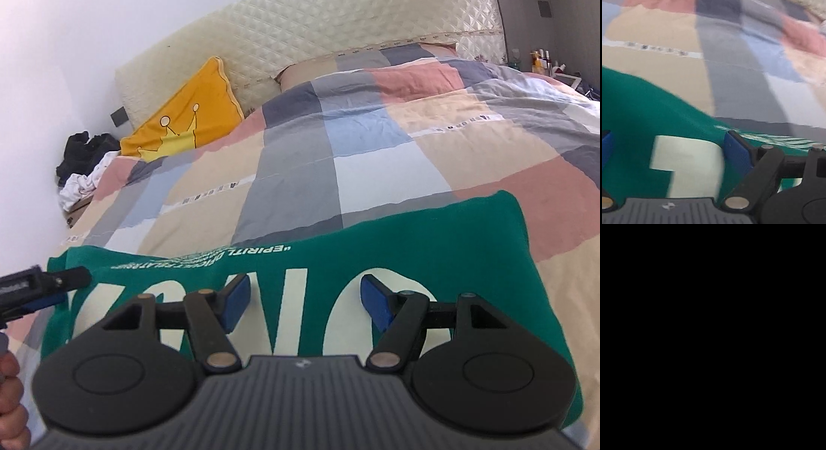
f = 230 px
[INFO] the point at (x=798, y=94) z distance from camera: 56.5 cm
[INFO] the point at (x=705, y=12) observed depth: 70.5 cm
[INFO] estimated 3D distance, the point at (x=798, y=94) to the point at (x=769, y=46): 23.4 cm
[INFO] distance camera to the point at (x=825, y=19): 111.1 cm
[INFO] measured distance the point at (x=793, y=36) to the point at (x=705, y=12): 34.2 cm
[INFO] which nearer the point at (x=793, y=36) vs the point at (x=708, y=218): the point at (x=708, y=218)
